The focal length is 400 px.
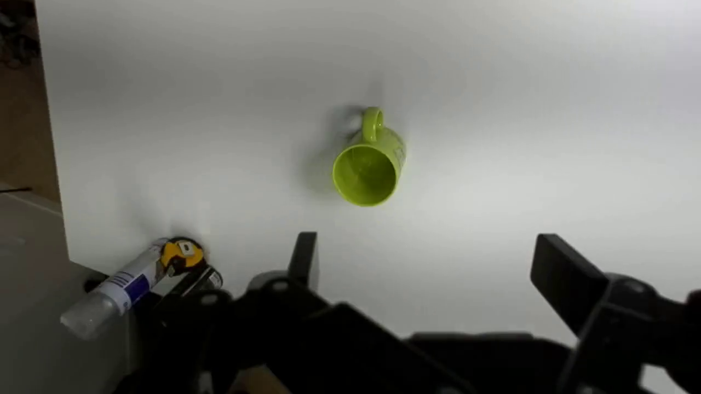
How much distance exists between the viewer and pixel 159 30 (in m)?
0.591

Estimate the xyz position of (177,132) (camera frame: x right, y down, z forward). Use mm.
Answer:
(-288, -110, 658)

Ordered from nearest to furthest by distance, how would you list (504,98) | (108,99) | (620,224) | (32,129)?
(504,98) → (620,224) → (108,99) → (32,129)

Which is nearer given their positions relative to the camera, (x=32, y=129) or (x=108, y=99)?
(x=108, y=99)

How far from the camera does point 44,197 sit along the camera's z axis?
5.954 feet

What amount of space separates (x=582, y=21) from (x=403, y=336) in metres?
0.564

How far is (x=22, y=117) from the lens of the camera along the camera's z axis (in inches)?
65.64

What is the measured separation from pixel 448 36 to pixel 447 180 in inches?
7.75

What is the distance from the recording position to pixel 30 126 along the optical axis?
1676 mm

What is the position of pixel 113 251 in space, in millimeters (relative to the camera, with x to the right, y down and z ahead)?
(-487, 106, 816)

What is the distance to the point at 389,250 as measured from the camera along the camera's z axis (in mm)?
665

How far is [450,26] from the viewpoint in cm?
50.1

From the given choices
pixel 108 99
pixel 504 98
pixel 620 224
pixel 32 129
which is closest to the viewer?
pixel 504 98

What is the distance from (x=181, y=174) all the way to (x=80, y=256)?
357 millimetres

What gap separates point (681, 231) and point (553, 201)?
16.8 centimetres

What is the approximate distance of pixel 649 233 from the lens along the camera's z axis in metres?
0.555

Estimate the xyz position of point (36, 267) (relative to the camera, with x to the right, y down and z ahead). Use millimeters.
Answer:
(-1174, 253, 1492)

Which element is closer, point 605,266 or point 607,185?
point 607,185

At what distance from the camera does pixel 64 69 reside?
0.656 meters

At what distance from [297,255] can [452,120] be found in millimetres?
460

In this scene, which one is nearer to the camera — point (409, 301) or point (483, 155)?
point (483, 155)

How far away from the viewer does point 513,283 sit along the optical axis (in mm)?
638

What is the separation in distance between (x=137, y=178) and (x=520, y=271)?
26.39 inches
